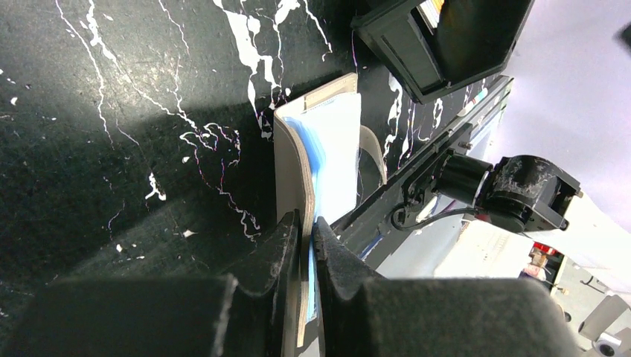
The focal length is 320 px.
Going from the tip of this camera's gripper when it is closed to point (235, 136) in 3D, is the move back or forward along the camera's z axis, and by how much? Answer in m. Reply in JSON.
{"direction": "forward", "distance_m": 0.025}

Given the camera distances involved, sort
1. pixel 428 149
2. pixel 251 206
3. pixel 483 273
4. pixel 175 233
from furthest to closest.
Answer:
1. pixel 483 273
2. pixel 428 149
3. pixel 251 206
4. pixel 175 233

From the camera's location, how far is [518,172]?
1.216ft

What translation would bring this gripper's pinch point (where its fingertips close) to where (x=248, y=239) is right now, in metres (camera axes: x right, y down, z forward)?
(-0.038, 0.021, 0.063)

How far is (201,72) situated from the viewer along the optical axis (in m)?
0.146

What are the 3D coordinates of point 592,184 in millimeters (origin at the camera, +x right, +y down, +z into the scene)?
(521, 6, 584)

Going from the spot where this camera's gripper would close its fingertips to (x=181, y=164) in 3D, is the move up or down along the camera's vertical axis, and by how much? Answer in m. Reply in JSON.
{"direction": "up", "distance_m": 0.026}

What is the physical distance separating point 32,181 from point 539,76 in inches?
27.44

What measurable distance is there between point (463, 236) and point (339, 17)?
0.740 metres

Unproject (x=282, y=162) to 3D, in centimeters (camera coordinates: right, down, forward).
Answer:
(-1.4, -1.0, 16.2)

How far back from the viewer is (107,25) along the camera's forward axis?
0.113 metres

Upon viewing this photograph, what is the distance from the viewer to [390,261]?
1.504 ft

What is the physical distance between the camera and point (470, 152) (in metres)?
0.570

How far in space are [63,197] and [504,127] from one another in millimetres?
727

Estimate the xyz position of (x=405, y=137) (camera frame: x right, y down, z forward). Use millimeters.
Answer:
(102, -47, 341)

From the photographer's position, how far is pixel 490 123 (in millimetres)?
599

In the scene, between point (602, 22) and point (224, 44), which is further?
point (602, 22)

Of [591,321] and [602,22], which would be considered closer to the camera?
[602,22]

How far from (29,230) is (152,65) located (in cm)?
7.8

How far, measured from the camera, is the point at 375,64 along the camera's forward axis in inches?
9.79

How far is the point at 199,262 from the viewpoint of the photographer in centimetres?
18.7

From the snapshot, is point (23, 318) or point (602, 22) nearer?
point (23, 318)

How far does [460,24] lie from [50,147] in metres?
0.276

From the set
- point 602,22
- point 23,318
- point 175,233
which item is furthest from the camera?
point 602,22

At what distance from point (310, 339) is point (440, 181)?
0.264m

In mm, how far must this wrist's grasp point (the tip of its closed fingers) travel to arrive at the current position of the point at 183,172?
64

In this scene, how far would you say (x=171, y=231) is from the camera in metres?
0.165
